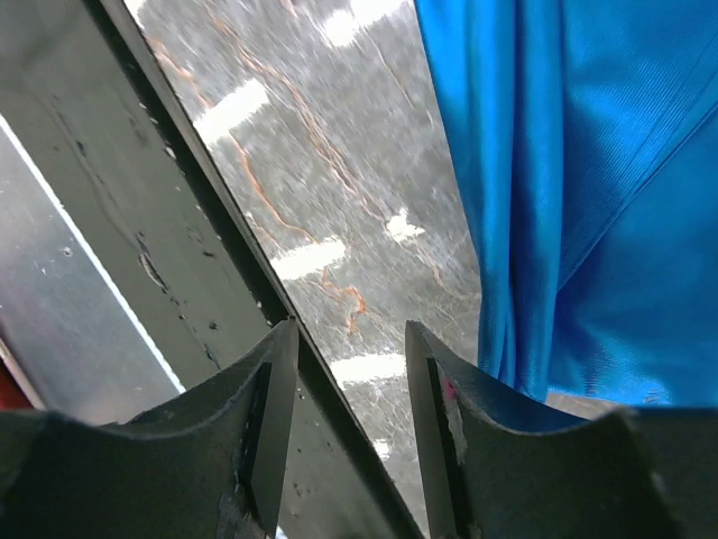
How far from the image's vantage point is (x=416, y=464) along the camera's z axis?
0.794ft

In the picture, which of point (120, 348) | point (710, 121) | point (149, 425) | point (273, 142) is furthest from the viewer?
point (120, 348)

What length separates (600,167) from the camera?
135 mm

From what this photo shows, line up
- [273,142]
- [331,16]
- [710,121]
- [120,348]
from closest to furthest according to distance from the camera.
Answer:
[710,121]
[331,16]
[273,142]
[120,348]

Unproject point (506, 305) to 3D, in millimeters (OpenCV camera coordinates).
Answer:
(52, 12, 152)

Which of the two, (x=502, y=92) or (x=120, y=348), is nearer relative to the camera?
(x=502, y=92)

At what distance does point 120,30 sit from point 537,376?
233 millimetres

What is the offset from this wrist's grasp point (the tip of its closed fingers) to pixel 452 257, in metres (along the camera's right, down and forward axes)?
(0.040, -0.026, 0.025)

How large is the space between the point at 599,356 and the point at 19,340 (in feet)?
1.635

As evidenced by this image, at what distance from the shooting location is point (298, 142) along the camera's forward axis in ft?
0.599

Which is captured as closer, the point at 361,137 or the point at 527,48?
the point at 527,48

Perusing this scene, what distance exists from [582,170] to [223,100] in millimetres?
146

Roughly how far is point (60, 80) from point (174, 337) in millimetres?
160

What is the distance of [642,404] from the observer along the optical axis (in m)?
0.160

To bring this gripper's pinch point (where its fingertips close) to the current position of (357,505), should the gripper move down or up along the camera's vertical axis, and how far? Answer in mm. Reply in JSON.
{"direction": "down", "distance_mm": 134}

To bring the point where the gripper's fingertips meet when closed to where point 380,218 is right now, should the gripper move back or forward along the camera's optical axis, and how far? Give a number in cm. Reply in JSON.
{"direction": "forward", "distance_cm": 3.2}

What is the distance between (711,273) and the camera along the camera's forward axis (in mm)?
135

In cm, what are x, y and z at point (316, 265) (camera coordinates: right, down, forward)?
(-1.9, -0.2, 20.9)

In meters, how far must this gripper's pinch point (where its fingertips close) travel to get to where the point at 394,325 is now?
0.058

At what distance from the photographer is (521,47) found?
12.8 cm

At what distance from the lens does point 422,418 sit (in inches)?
4.42

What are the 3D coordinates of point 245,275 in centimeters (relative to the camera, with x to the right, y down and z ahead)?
(-6.0, 0.3, 23.7)

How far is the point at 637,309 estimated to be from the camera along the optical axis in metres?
0.150

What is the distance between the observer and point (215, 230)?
0.231 meters

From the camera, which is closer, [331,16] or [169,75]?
[331,16]

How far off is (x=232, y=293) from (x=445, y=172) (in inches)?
5.64
